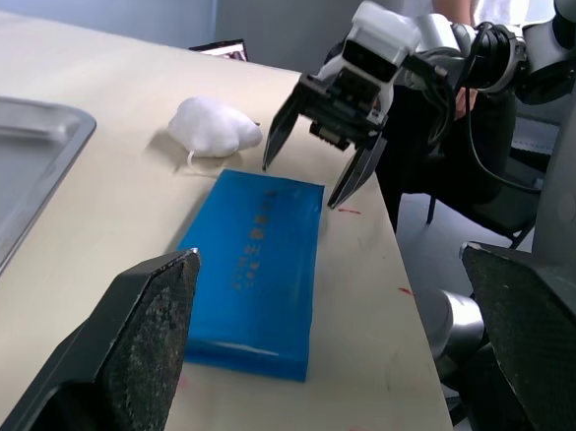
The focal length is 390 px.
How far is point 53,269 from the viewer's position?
227mm

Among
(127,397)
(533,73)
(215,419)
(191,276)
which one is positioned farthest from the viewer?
(533,73)

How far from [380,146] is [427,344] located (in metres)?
0.152

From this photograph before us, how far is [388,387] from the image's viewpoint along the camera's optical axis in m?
0.197

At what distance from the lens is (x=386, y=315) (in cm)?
23.9

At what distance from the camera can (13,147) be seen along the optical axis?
33.9 centimetres

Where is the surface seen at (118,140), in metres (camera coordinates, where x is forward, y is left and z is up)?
(0.378, 0.165, 0.073)

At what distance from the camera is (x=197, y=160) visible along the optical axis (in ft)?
1.201

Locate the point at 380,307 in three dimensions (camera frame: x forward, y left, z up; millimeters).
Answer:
(244, -59, -59)

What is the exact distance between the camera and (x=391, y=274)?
27.4 cm

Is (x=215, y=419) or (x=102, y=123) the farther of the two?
(x=102, y=123)

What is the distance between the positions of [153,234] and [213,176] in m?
0.097

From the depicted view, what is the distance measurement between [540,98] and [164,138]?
37.7cm

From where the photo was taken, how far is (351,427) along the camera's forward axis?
0.177 meters

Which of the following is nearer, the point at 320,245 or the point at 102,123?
the point at 320,245

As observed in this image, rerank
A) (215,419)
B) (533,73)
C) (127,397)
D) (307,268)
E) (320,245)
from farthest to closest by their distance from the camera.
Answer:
(533,73)
(320,245)
(307,268)
(215,419)
(127,397)

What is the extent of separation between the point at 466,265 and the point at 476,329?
0.330 meters

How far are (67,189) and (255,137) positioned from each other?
0.558 ft

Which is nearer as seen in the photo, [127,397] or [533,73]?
[127,397]

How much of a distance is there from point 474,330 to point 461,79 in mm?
246

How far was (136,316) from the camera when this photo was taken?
6.5 cm

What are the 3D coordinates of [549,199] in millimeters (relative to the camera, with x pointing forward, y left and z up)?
(260, -180, 11)

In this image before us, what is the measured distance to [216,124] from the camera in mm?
357
